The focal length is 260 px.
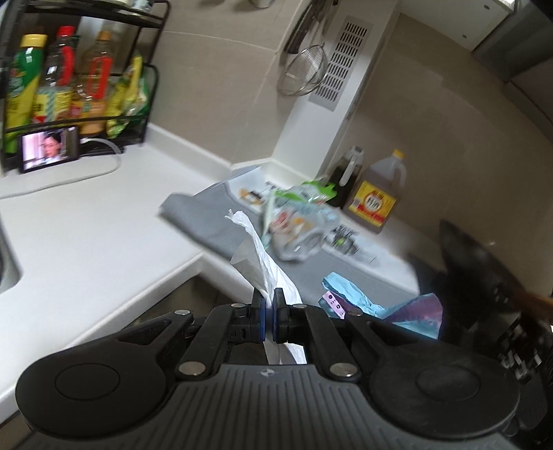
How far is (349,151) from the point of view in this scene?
2.366 feet

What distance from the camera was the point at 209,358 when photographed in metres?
0.063

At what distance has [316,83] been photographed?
0.554m

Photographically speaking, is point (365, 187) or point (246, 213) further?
point (365, 187)

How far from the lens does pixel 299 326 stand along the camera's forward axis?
102 millimetres

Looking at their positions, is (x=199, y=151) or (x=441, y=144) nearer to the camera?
(x=199, y=151)

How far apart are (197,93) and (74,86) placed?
305 mm

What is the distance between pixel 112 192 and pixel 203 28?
0.450 meters

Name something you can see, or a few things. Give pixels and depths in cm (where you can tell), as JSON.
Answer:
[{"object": "grey mat", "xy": [207, 221], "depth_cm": 39.6}, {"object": "lit phone", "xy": [48, 148]}, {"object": "white plastic bag", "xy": [257, 256], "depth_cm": 15.0}, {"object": "strainer", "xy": [304, 72], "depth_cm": 51.1}]

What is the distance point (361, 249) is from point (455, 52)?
2.469ft

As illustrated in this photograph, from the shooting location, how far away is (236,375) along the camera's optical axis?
0.057 metres

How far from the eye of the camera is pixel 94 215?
0.335m

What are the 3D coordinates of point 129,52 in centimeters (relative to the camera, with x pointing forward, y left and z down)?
(53.3, 41.5, -52.8)

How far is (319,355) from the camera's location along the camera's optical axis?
6.6 cm

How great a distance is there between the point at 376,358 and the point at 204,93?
622 millimetres

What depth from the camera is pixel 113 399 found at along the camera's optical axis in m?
0.042

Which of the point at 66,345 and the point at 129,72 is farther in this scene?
the point at 129,72

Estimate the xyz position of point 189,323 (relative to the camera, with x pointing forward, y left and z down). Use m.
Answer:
(0.087, 0.030, 0.034)
